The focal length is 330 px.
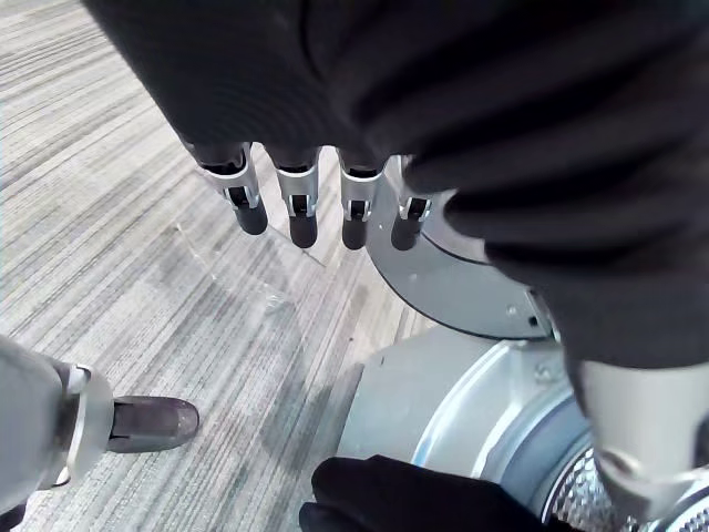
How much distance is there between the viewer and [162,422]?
0.42 meters

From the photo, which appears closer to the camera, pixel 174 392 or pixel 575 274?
pixel 575 274

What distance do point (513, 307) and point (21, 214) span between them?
2.089ft

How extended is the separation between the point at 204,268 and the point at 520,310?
470mm

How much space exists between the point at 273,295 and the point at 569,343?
1.837 ft

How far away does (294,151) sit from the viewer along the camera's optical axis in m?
0.10

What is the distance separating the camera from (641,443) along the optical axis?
11.7 cm

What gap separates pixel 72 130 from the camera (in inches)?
20.84

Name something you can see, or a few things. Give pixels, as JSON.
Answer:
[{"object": "cloth", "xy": [398, 498]}]

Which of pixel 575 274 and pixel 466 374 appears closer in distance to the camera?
pixel 575 274

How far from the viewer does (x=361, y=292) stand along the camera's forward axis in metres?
0.72

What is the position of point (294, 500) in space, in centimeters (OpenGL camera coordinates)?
(-10.0, -32.9, -49.4)

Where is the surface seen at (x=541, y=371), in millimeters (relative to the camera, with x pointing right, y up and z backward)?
(167, -89, -312)

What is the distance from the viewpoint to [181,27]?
5.3cm

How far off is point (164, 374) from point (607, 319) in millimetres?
532

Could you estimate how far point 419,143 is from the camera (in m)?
0.06

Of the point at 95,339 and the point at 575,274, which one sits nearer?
the point at 575,274

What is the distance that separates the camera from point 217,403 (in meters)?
0.49
